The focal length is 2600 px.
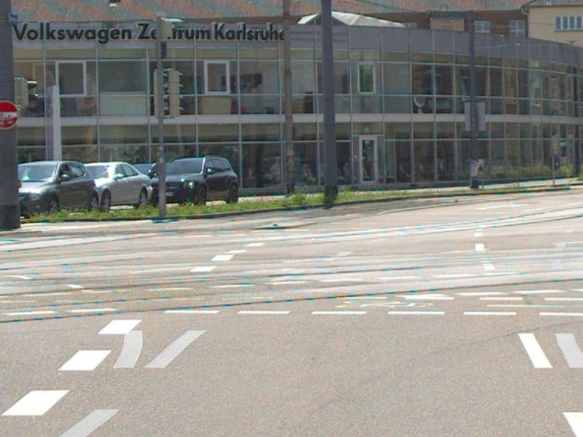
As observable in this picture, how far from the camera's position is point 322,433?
14689 mm

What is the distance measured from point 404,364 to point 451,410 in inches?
123

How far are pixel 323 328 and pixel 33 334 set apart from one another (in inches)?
96.7

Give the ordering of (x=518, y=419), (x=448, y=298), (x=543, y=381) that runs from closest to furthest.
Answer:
(x=518, y=419) → (x=543, y=381) → (x=448, y=298)

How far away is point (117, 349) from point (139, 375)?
1.87 meters

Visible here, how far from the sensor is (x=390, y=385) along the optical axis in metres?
17.6

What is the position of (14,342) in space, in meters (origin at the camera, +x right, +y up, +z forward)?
(-2.21, -0.98, 20.89)

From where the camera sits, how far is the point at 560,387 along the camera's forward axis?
1733 cm

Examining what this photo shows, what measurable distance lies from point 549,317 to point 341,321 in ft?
6.27

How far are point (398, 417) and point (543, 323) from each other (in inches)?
291

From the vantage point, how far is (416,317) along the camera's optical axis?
23.4 m

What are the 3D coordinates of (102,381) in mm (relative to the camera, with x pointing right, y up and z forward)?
(-1298, -1116, 17907)

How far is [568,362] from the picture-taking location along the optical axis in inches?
752

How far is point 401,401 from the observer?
653 inches

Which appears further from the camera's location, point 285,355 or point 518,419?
point 285,355

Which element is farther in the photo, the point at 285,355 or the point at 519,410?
the point at 285,355

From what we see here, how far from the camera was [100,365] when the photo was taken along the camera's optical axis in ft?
62.4

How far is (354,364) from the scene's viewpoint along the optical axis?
1904cm

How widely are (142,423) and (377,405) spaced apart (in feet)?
5.66

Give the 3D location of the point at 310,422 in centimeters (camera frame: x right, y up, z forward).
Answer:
(11, -120, 1542)

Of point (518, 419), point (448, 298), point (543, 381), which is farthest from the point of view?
point (448, 298)

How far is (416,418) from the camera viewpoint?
1556 cm

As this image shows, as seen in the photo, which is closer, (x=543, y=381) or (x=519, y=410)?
(x=519, y=410)
